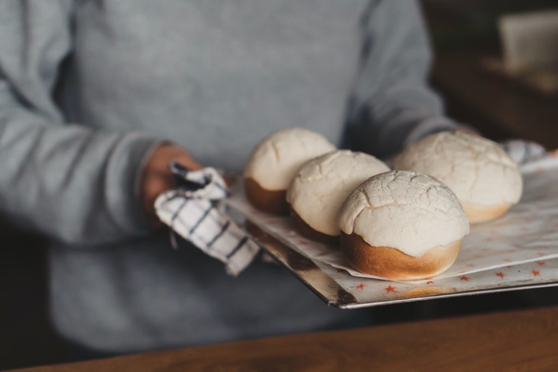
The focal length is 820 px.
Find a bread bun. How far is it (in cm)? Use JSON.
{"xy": [401, 226], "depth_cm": 64.9}
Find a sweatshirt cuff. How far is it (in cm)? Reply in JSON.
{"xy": [130, 183], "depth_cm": 84.0}
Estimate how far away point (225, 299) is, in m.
0.960
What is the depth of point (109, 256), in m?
0.956
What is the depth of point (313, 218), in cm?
71.8
